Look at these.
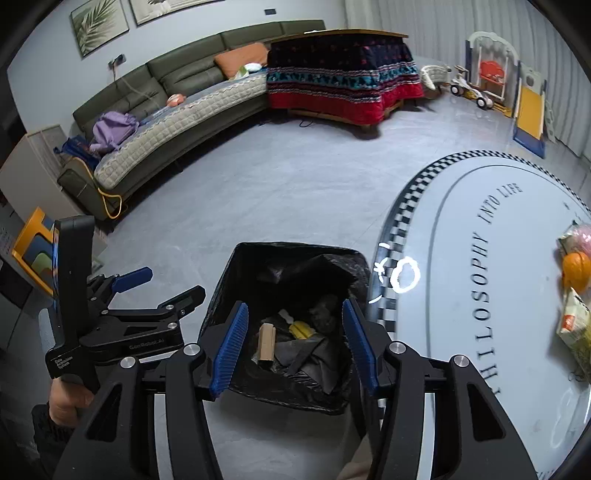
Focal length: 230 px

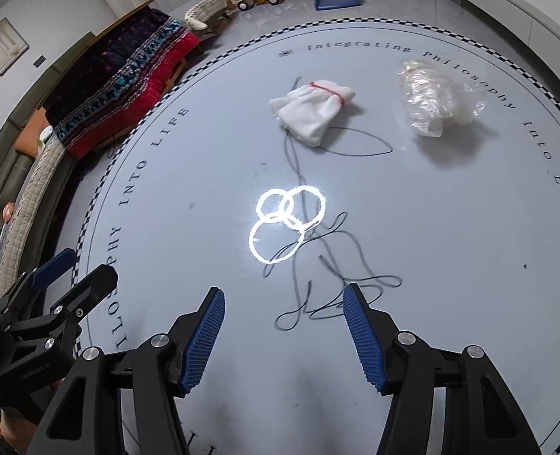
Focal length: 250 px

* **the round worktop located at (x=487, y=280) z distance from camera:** 133 millimeters
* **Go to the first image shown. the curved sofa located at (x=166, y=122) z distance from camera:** 1060 millimeters
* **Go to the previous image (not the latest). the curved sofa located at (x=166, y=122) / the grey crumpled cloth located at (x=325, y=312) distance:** 1362 millimeters
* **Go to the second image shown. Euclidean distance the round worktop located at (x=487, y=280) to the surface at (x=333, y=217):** 134 millimeters
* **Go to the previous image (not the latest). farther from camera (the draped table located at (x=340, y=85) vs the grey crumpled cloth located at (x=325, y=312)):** The draped table
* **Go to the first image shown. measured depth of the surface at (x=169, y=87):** 1335 millimeters
